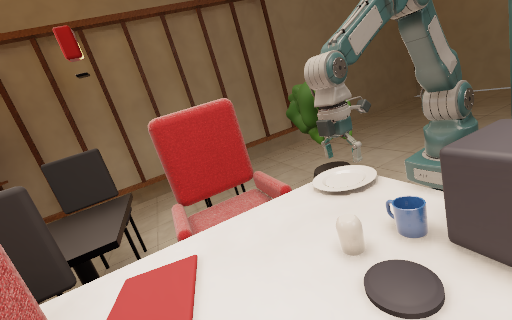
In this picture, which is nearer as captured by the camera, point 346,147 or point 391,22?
point 346,147

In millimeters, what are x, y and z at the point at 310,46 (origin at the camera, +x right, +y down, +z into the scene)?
(1045, -2177, 4964)

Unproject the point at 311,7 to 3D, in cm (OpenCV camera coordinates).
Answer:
(104.1, -286.2, 485.7)

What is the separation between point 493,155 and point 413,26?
1.330 feet

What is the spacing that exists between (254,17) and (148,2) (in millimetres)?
1705

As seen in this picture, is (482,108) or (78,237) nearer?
(78,237)

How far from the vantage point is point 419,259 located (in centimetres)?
58.9

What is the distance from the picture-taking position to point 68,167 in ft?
6.893

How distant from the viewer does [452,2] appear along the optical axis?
4.886m

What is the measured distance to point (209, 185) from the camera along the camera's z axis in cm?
174.7

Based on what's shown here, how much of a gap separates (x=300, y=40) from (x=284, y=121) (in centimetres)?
153.9

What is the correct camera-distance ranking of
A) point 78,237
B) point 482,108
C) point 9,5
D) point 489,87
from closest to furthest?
1. point 78,237
2. point 9,5
3. point 482,108
4. point 489,87

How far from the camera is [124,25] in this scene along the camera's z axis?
3.610 meters

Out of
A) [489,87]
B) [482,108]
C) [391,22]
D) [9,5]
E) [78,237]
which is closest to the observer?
[78,237]

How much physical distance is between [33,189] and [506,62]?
25.780 ft

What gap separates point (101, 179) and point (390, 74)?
5.977 metres

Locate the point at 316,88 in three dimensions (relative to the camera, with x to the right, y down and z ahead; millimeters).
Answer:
(129, -152, 551)

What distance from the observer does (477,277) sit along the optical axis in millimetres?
507

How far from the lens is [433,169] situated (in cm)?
81.2

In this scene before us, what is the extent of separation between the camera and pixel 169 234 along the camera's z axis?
2.841 metres

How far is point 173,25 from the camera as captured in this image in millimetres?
4054

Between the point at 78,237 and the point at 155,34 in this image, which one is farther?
the point at 155,34

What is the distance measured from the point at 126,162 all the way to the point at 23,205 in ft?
11.132
